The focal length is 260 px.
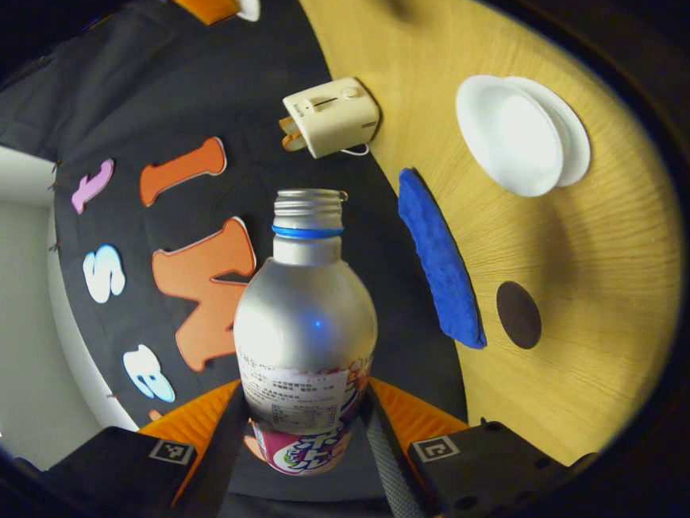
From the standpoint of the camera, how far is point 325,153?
0.506m

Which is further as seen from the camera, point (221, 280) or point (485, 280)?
point (221, 280)

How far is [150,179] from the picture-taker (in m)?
0.508

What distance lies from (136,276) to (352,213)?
2.091ft

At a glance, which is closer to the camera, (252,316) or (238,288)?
(252,316)

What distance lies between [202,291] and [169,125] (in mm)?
523

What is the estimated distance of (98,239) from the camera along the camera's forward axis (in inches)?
21.00

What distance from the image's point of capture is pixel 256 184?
21.72 inches

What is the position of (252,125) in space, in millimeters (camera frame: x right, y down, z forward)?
(-207, -377, 515)

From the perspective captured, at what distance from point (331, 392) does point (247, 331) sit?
43mm

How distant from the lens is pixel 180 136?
48.7 centimetres

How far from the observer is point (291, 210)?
0.086 m

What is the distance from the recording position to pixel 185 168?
0.517 meters

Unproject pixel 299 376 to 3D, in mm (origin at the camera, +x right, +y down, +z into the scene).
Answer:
(-15, 48, 81)

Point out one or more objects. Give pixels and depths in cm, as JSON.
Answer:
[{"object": "pink label", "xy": [291, 452], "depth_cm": 9.3}]

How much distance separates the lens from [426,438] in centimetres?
7.3

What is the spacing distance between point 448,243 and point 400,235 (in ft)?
0.661

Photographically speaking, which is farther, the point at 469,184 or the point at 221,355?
the point at 221,355
